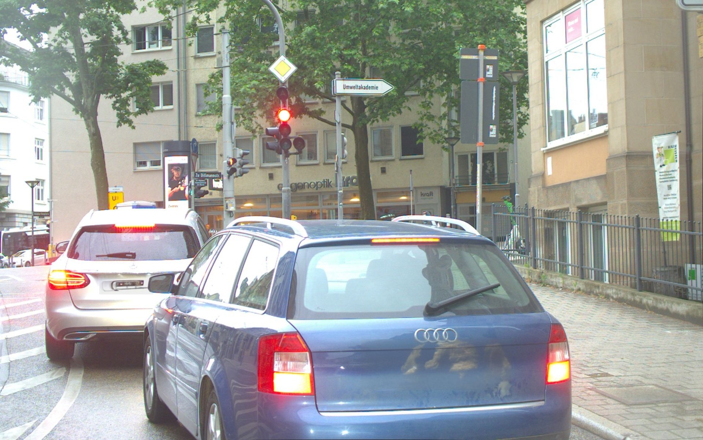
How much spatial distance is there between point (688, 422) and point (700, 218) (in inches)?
396

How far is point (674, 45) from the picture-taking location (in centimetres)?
1813

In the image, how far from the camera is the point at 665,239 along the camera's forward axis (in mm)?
17875

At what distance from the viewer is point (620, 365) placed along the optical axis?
36.2 feet

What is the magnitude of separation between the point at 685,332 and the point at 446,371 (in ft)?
29.7

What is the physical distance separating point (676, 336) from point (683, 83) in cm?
574

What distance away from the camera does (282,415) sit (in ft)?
18.0

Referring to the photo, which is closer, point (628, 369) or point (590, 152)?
point (628, 369)

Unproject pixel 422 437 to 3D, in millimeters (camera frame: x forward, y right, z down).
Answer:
(5510, 322, 967)

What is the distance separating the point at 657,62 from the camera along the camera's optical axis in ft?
59.4

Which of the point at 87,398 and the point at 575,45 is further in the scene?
the point at 575,45

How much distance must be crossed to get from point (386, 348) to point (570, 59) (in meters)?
16.7

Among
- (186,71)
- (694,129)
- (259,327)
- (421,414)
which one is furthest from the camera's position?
(186,71)

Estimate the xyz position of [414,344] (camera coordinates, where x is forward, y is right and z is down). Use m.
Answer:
(5.56, 0.29, 0.57)

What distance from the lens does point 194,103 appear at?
63.4 metres

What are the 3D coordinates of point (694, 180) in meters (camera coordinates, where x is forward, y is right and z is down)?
(17.98, 4.95, -0.50)

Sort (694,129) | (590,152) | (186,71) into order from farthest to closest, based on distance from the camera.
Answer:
(186,71) > (590,152) > (694,129)

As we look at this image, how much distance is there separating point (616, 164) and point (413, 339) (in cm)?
1378

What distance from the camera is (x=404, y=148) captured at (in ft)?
190

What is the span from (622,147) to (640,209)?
1.10 meters

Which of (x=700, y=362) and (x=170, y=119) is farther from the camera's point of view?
(x=170, y=119)

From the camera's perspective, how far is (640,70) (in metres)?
18.0

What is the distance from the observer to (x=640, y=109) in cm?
1798
